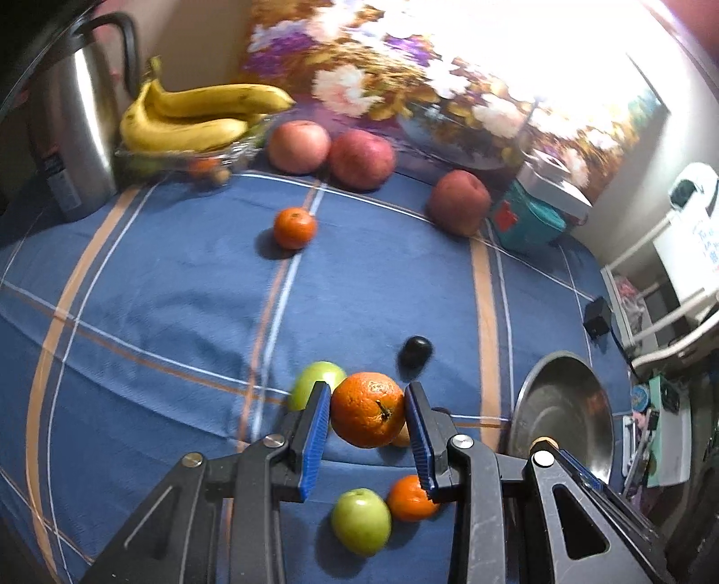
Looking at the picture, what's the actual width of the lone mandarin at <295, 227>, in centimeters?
4.0 centimeters
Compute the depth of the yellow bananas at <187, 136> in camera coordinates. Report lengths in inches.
7.6 inches
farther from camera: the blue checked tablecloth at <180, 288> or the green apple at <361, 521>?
the blue checked tablecloth
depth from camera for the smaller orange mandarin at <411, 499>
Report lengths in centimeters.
15.8 centimeters
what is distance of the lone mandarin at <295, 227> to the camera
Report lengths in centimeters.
22.6 centimeters
